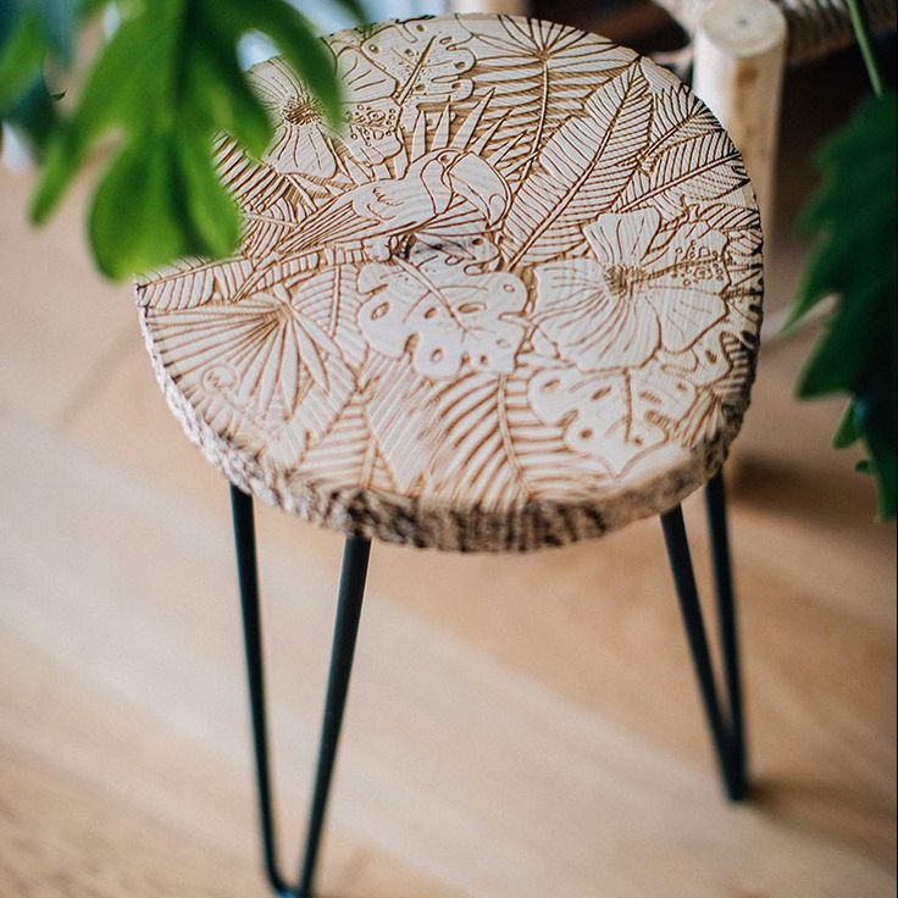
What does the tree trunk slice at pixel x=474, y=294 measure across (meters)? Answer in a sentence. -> Measured across, the tree trunk slice at pixel x=474, y=294 comes to 0.321m.
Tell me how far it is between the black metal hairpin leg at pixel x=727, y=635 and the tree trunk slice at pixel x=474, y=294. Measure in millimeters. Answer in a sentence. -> Between the black metal hairpin leg at pixel x=727, y=635 and the tree trunk slice at pixel x=474, y=294, the distance is 399mm.
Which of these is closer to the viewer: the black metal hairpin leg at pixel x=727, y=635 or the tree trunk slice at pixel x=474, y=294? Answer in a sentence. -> Of the black metal hairpin leg at pixel x=727, y=635 and the tree trunk slice at pixel x=474, y=294, the one in front from the camera's view is the tree trunk slice.
